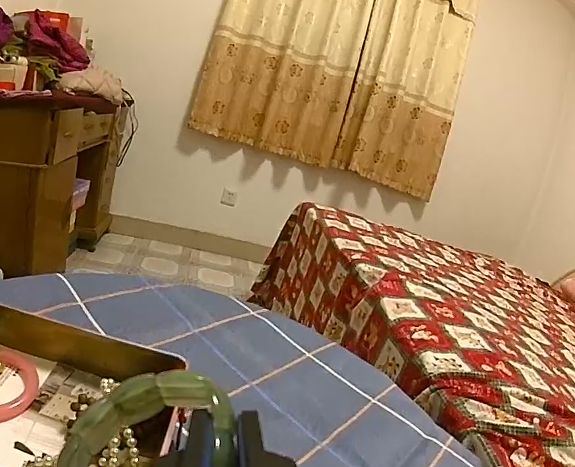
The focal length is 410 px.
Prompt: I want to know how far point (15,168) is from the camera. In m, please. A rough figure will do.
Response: That's 1.01 m.

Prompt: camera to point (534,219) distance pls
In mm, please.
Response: That's 2701 mm.

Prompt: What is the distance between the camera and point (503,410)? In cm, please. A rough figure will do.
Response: Depth: 45 cm.

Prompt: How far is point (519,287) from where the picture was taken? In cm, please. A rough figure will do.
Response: Its depth is about 152 cm.

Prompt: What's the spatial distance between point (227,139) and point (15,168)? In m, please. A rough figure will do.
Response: My estimate is 1.33 m.

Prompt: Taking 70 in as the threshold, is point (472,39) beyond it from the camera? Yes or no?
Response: Yes

